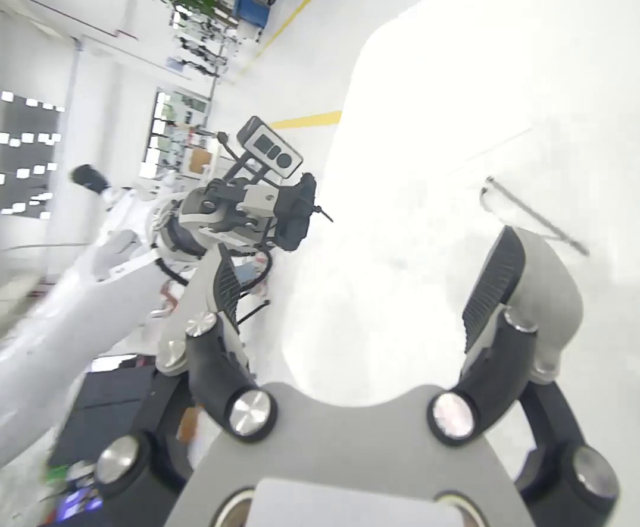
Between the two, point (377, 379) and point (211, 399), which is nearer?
point (211, 399)

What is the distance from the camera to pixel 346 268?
38.8cm

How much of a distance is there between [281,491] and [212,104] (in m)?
7.08

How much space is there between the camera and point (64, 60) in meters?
4.94

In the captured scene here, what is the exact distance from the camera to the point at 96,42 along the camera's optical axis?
4.92 meters

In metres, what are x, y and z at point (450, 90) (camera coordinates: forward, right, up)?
(0.248, 0.143, 0.189)

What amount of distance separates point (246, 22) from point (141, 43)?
7.405 feet

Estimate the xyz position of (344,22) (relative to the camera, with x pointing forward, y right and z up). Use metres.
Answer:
(1.918, 0.197, 2.005)

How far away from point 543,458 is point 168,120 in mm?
6721

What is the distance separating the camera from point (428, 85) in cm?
27.6

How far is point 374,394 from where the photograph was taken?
31.3cm

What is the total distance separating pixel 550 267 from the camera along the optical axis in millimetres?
72

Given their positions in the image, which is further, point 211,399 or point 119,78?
point 119,78

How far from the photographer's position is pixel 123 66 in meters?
5.13

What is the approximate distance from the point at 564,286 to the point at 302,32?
12.442 feet

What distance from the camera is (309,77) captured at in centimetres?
244.1

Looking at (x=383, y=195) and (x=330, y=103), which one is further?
(x=330, y=103)
